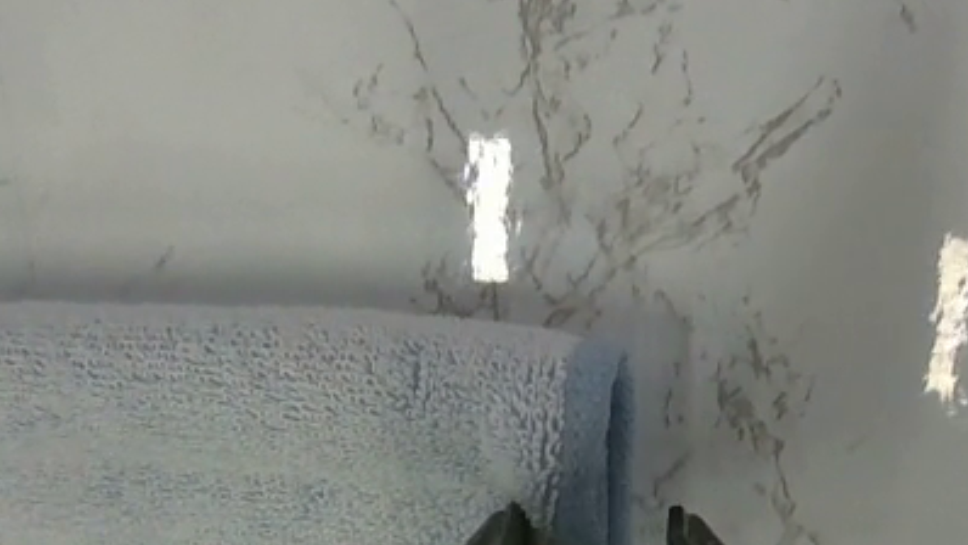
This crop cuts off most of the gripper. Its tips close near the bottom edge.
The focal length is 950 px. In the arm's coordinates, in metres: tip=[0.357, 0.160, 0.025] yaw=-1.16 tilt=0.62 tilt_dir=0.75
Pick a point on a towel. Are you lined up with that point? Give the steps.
Towel: at (100, 499)
Where the gripper would land if lowered vertically: (600, 524)
Offset right in the image: about -0.096 m
Offset up in the image: about -0.004 m
Image right, in the arm's axes = (cos(yaw), sin(yaw)) = (cos(-1.16), sin(-1.16)) = (0.399, -0.917)
Image up, in the arm's axes = (-sin(yaw), cos(yaw)) = (0.917, 0.399)
Move = offset right * image right + offset up * image up = -0.096 * (0.399, -0.917) + (-0.004) * (0.917, 0.399) = (-0.042, 0.086) m
Target = tip + move = (0.357, 0.160) + (-0.042, 0.086) = (0.315, 0.246) m
Length of the move = sqrt((-0.042)^2 + 0.086^2) = 0.096 m
Lined up (within 0.02 m)? 0.096 >= 0.02, so no
